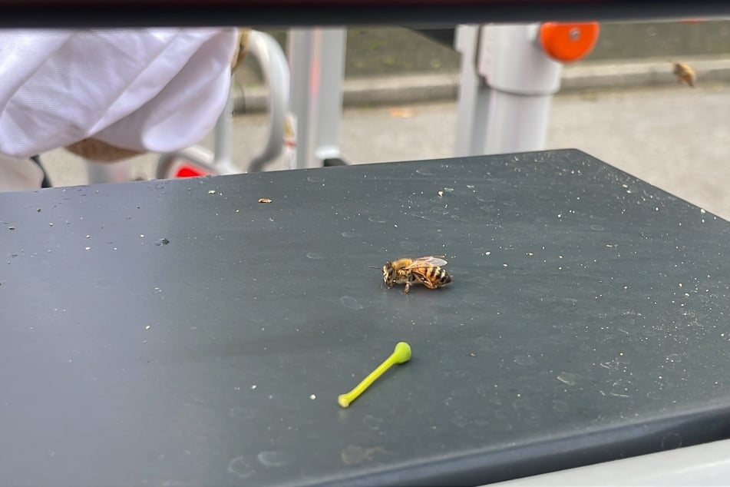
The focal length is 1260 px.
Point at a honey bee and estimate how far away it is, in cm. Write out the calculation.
Pixel: (416, 273)
Edges: (383, 273), (447, 272)
Size in pixels = sqrt((447 - 383)^2 + (273 - 272)^2) = 64 px
Real size: about 1.2 cm
Distance from the camera = focal length * real size / size in pixels = 1260 * 1.2 / 64 = 23.6 cm
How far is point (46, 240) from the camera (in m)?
0.260
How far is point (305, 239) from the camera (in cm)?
27.1
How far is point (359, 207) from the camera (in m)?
0.287
